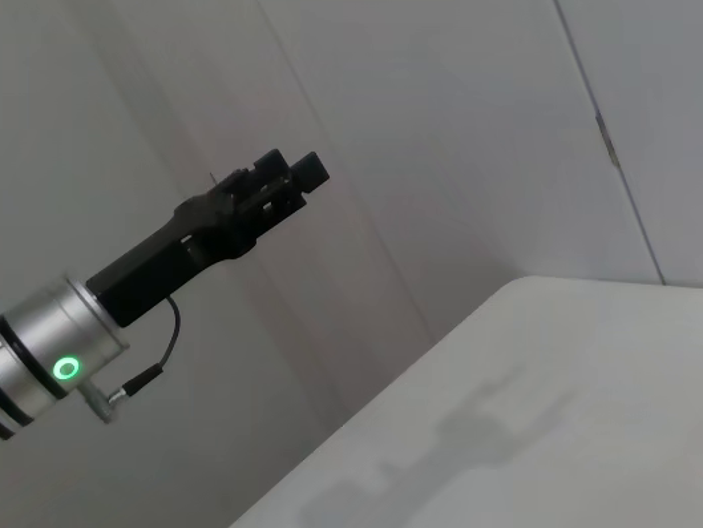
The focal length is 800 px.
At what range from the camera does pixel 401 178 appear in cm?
90.9

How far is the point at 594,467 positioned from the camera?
1.822ft

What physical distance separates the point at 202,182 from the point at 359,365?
381mm

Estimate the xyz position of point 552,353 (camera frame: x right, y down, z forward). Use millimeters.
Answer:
(176, 78, 707)

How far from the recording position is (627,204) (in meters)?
0.68

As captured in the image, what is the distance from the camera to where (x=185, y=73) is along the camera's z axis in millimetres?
1166

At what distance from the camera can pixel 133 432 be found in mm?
1343

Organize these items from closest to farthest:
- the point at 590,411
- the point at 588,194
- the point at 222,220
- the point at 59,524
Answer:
the point at 222,220
the point at 590,411
the point at 588,194
the point at 59,524

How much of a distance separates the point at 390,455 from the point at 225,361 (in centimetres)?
76.5

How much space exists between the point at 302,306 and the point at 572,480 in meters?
0.81

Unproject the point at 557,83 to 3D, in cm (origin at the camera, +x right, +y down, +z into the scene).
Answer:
(16.7, -14.7, 66.0)

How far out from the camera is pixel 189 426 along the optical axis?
1389 millimetres

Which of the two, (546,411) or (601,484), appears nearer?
(601,484)

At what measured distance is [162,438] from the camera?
1368 mm

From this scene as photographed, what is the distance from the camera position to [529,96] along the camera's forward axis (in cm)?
69.1

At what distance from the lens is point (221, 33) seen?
3.333 feet

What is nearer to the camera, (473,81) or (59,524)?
(473,81)

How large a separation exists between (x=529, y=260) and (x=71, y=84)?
0.79 meters

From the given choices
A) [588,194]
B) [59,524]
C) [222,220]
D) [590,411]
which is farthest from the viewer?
[59,524]

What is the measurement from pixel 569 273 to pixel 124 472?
87.9cm

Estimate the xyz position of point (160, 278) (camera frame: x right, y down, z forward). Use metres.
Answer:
(-0.122, 0.009, 0.512)

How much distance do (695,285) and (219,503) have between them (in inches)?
39.70

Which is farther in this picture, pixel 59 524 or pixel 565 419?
pixel 59 524
